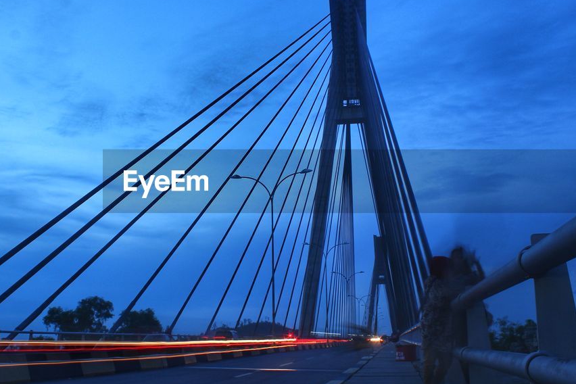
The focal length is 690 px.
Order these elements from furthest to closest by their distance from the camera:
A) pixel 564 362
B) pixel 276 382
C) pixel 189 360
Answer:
pixel 189 360 → pixel 276 382 → pixel 564 362

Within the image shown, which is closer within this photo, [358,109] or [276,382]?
[276,382]

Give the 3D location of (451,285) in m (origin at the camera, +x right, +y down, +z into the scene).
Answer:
(1.63, 0.94, 7.06)

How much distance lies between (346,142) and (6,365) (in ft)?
91.9

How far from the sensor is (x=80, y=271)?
56.3 ft

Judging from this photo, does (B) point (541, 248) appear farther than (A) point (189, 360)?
No

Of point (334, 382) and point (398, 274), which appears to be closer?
point (334, 382)

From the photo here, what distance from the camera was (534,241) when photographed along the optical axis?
10.2ft

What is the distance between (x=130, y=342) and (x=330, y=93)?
15778mm

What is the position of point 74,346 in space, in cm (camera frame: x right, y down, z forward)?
(-630, 455, 1988)

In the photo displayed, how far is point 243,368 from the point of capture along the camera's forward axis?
20000mm

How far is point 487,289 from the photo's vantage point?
14.9 ft

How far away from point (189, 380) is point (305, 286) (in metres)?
26.5

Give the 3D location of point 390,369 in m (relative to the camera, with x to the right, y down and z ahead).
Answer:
(2.30, 4.00, 15.83)

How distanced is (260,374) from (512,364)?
1350 centimetres

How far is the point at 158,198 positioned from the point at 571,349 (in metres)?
19.0

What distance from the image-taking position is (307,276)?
1577 inches

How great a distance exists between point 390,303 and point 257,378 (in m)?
42.7

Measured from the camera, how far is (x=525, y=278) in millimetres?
3310

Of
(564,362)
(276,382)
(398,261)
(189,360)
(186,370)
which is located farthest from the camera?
(398,261)

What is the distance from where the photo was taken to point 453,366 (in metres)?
8.11

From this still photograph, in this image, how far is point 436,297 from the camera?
23.2 feet

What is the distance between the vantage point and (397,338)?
3308 centimetres
